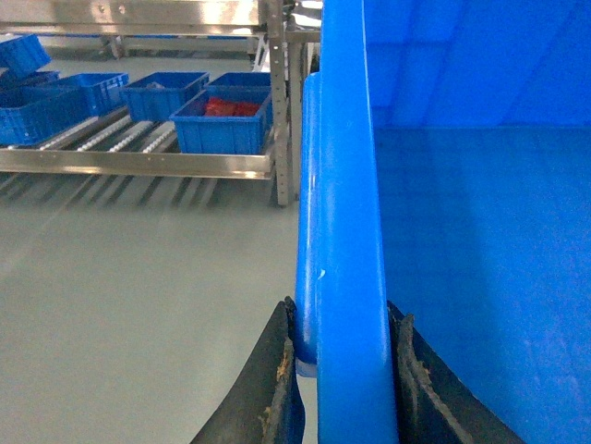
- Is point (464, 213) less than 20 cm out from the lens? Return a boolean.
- False
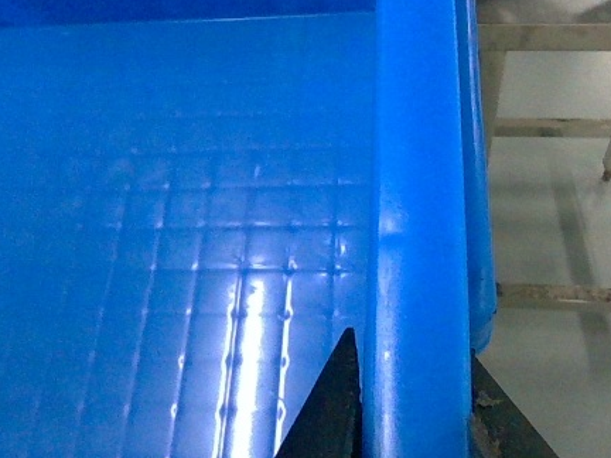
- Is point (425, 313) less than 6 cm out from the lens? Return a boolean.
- False
